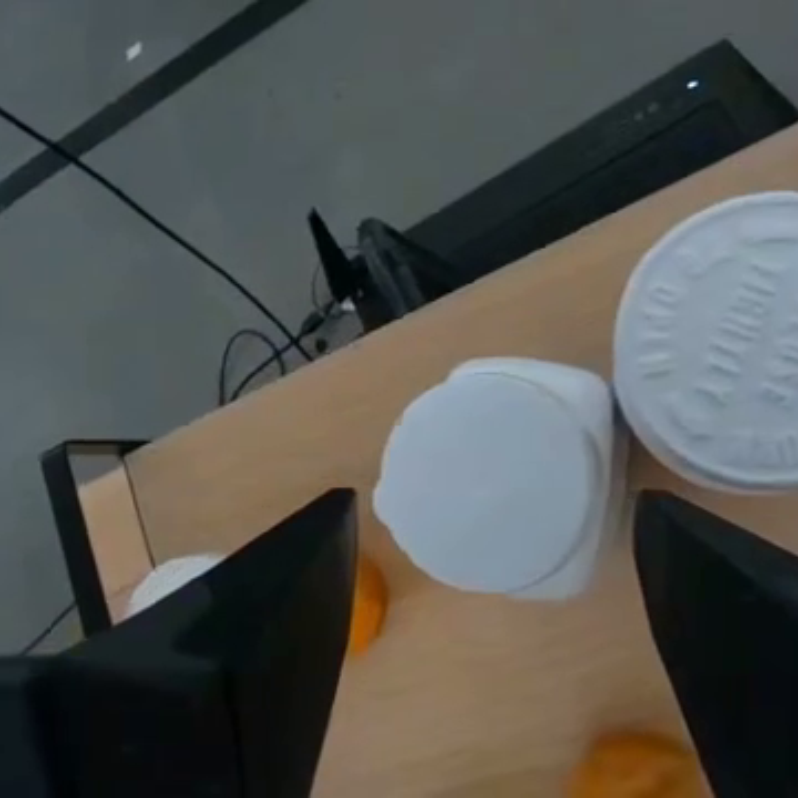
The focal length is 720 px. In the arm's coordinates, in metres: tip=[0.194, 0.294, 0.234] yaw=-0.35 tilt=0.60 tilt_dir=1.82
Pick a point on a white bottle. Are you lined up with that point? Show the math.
White bottle: at (499, 490)
Going straight down, the gripper lands at: (533, 527)
Offset right in the picture ≈ -0.005 m
Offset up in the picture ≈ 0.006 m
Picture right, in the arm's axes = (cos(yaw), sin(yaw)) = (cos(-0.35), sin(-0.35)) = (0.939, -0.343)
Picture up, in the arm's axes = (-sin(yaw), cos(yaw)) = (0.343, 0.939)
Move = offset right × picture right + offset up × picture up = -0.005 × (0.939, -0.343) + 0.006 × (0.343, 0.939) = (-0.003, 0.007) m
New position = tip + move = (0.194, 0.294) + (-0.003, 0.007) = (0.191, 0.301) m
Length of the move = √((-0.003)² + 0.007²) = 0.008 m
Lined up (within 0.02 m)? 0.008 < 0.02, so yes
